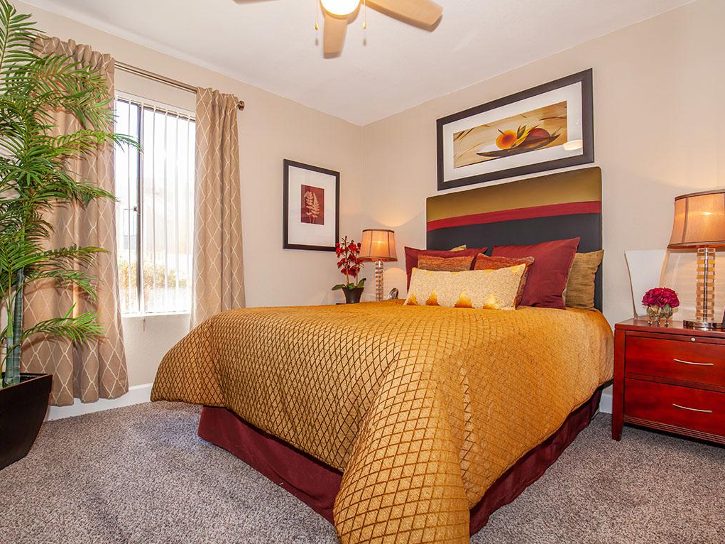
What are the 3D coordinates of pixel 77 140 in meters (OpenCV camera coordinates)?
(-1.50, -0.69, 1.97)

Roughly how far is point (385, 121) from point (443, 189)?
45.7 inches

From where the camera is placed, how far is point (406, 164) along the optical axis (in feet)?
13.0

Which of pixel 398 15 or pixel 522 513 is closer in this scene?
pixel 522 513

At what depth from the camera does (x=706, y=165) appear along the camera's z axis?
2332 millimetres

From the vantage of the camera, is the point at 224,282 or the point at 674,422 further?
the point at 224,282

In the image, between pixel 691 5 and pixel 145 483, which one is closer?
pixel 145 483

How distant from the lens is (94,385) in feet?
7.99

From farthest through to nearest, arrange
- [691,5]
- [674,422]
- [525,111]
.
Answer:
[525,111] → [691,5] → [674,422]

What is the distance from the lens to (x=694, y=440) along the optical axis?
2133mm

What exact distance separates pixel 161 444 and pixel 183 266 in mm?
1440

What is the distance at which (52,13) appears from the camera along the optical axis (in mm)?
2440

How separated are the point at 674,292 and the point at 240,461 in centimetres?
261

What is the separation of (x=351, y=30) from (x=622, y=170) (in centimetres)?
213

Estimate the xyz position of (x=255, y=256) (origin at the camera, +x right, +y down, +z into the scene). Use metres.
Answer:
(-0.99, -0.14, 3.46)

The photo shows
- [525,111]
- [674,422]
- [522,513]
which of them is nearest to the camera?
[522,513]

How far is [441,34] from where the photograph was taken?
108 inches

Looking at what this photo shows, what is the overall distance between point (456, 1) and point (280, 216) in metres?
2.19

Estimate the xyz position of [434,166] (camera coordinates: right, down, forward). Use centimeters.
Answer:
(70, -103, 373)

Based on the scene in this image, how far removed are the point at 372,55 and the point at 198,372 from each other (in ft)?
8.66

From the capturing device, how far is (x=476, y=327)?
144 cm

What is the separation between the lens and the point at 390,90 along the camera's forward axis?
3.59 m

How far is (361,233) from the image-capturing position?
4407 millimetres
